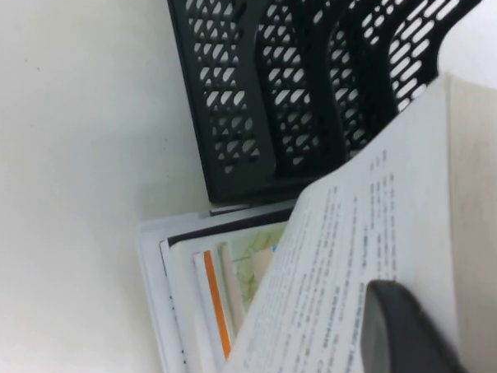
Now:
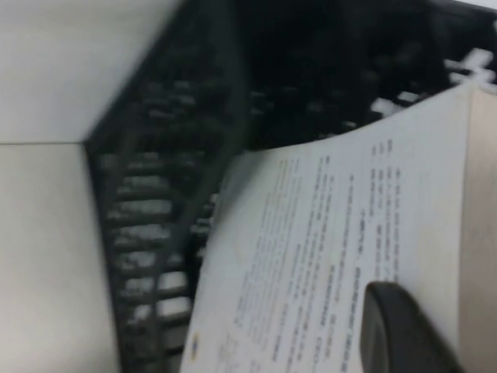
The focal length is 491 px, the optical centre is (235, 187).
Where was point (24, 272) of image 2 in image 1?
[111, 48]
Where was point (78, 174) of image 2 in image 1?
out of view
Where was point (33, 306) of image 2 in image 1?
[122, 80]
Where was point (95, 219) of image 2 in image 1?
[168, 10]
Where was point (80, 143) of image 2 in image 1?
out of view
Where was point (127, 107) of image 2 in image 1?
out of view
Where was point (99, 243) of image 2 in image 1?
[173, 32]
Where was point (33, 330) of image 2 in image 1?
[125, 100]
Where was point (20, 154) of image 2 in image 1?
out of view
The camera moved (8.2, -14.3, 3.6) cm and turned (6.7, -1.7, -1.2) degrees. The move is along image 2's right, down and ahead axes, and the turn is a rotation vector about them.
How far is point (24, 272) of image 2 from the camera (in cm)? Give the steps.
Match in image 1: (111, 48)
Lens distortion: small
Corrected for the turn = (111, 48) rotated by (-6.7, 1.7, 1.2) degrees = (132, 107)
Shift in y = 107 − 272 = -165 px
Pixels from centre = 107 − 187 = -80 px
Depth = (focal length × move down − pixels from centre × move ahead) ÷ shift = (491 × (-14.3) − (-80) × 3.6) ÷ (-165) = (-7021.3 − (-288)) ÷ (-165) = -6733.3 ÷ (-165) = 40.8 cm
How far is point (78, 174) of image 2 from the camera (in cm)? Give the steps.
Match in image 1: out of view, so can't triangulate
Estimated depth ≈ 45.9 cm
